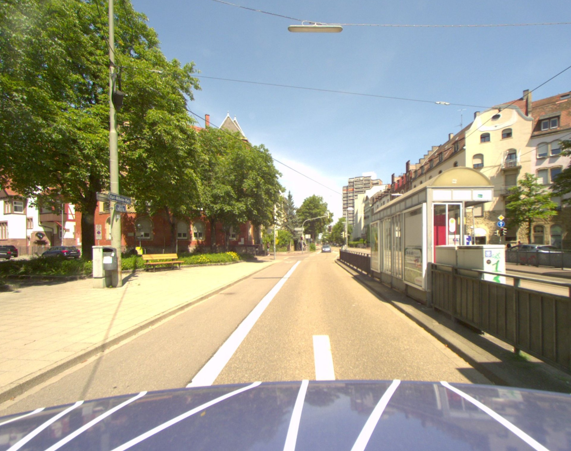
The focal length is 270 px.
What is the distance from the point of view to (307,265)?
21.0 metres

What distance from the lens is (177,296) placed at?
27.6 feet

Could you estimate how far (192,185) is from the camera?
714 inches

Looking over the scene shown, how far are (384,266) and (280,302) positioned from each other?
12.4 feet

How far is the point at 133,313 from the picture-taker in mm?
6459

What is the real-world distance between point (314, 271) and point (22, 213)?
168ft

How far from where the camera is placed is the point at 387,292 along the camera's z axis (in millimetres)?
8047

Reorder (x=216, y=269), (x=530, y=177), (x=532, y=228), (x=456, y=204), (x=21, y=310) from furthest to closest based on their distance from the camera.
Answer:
(x=532, y=228) > (x=530, y=177) > (x=216, y=269) > (x=21, y=310) > (x=456, y=204)

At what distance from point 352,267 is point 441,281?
12186mm

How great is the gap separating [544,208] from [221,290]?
41621 mm

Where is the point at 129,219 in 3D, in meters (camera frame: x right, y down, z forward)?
(-17.55, -0.58, 32.40)

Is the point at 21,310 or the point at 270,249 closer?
the point at 21,310

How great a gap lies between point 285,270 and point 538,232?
1404 inches

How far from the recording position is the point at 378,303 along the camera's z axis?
703 centimetres

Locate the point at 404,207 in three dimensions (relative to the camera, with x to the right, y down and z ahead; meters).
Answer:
(3.09, -0.45, 6.79)

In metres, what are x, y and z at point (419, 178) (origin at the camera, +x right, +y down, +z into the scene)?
(27.85, -9.57, 54.45)

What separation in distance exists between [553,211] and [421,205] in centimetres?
3555

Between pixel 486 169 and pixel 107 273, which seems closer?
pixel 107 273

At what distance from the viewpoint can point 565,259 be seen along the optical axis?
11812mm

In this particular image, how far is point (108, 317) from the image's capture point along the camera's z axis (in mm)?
6082

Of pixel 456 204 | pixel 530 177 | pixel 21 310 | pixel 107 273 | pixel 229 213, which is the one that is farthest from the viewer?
pixel 530 177

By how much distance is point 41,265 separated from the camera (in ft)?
39.8
